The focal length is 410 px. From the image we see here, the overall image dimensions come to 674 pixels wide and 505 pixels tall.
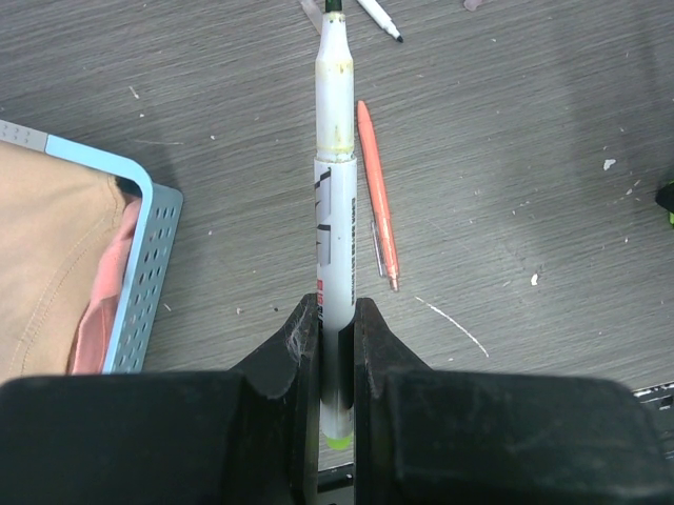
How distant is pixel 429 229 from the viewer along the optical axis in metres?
0.324

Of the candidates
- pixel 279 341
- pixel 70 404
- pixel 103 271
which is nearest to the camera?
pixel 70 404

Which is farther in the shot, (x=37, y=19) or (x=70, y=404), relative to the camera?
(x=37, y=19)

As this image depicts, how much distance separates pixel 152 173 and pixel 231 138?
0.219 ft

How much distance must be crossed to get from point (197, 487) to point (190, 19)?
34.7 cm

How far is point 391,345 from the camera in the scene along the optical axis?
0.317 ft

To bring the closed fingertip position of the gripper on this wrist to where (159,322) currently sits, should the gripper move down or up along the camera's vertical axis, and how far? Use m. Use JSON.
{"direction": "down", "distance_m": 0.038}

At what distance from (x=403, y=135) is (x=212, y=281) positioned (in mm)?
188

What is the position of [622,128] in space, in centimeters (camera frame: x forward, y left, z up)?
(31.7, -22.2, 9.8)

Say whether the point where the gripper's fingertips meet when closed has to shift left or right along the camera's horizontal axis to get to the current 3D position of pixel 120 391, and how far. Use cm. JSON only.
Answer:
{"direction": "left", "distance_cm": 1.6}

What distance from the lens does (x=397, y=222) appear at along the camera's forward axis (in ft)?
1.058

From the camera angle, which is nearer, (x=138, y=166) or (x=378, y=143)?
(x=138, y=166)

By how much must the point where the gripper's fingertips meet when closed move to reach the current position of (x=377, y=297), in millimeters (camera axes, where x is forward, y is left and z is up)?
(180, -34, -17)

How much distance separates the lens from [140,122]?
312mm

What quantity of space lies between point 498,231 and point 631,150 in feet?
0.396

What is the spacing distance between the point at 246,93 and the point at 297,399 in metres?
0.285

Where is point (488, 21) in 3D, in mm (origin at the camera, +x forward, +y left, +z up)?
(306, -113, 175)

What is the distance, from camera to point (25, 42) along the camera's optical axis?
30.4cm

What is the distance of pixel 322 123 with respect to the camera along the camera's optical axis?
0.291 ft

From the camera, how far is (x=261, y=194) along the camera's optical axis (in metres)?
0.319

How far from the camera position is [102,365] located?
0.252 meters

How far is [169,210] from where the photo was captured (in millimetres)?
288

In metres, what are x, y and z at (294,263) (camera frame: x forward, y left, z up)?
(0.325, 0.034, -0.007)

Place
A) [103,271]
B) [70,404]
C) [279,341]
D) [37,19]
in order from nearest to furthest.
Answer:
[70,404]
[279,341]
[103,271]
[37,19]

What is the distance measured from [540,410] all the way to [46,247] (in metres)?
0.295

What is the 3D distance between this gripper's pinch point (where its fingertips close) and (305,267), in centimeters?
17.8

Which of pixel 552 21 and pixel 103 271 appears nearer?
pixel 103 271
